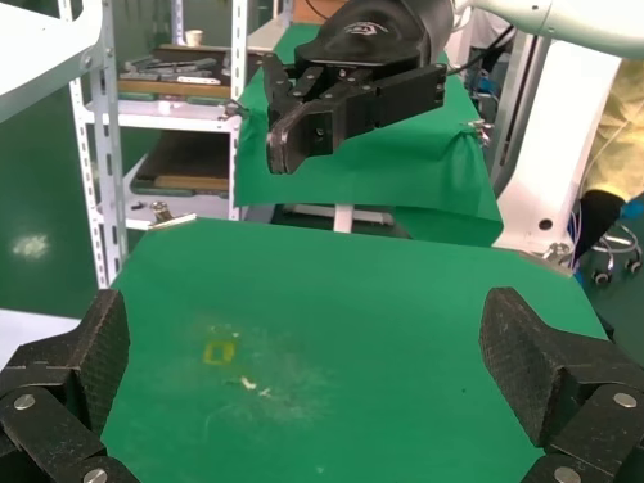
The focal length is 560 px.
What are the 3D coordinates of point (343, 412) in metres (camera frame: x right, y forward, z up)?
(0.019, 0.509, -0.157)

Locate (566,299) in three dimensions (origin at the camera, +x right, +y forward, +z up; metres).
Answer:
(0.293, 0.706, -0.072)

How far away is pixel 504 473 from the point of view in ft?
1.56

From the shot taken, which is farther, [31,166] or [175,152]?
[31,166]

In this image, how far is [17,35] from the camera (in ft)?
1.85

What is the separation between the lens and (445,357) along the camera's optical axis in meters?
0.59

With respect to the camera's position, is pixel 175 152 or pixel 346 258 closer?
pixel 346 258

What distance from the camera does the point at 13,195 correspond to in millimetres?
2224

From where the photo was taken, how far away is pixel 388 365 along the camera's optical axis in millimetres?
571

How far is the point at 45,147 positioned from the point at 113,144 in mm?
2351

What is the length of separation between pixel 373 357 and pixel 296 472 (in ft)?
0.54

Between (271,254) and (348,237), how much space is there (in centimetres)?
12.0

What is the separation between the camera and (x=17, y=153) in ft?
8.46

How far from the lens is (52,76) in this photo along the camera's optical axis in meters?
0.50

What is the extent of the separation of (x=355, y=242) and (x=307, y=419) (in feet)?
1.05

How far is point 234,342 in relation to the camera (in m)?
0.57

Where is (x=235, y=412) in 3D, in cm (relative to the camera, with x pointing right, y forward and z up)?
(-7.8, 49.1, -15.5)

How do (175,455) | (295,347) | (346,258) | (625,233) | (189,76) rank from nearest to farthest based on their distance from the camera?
(175,455), (295,347), (346,258), (189,76), (625,233)

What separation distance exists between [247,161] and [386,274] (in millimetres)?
651

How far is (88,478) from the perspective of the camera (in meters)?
0.08

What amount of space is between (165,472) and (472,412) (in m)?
0.28

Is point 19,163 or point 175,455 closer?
point 175,455

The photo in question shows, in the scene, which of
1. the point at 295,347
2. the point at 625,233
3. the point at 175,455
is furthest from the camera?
the point at 625,233
